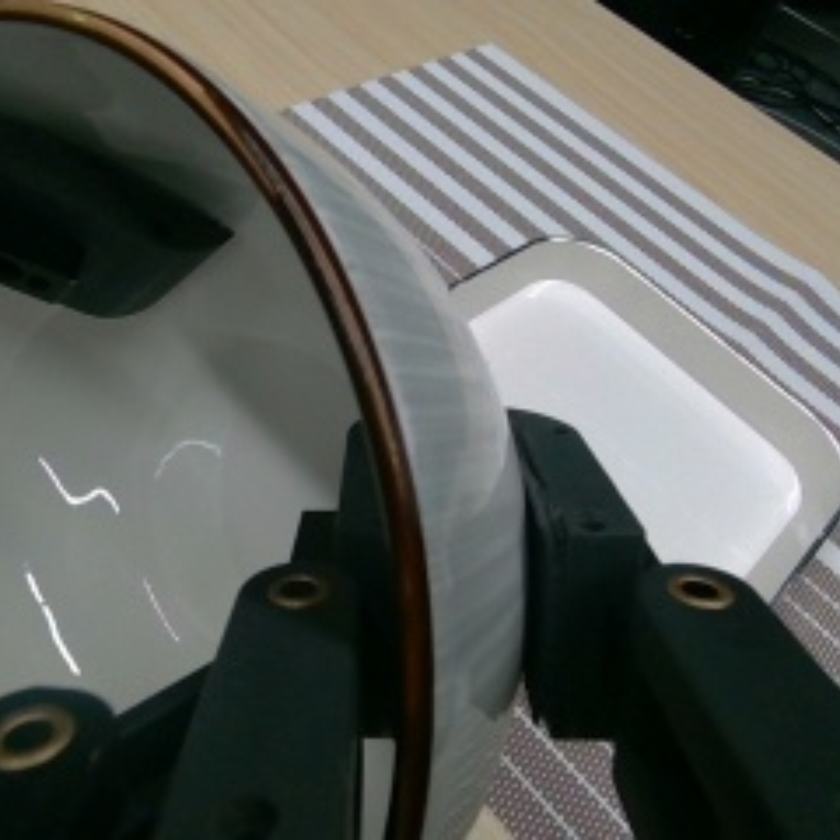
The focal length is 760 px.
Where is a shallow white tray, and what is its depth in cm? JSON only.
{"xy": [719, 453], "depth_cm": 28.6}
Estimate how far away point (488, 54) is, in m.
0.431
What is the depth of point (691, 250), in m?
0.362
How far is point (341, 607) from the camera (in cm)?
6.6
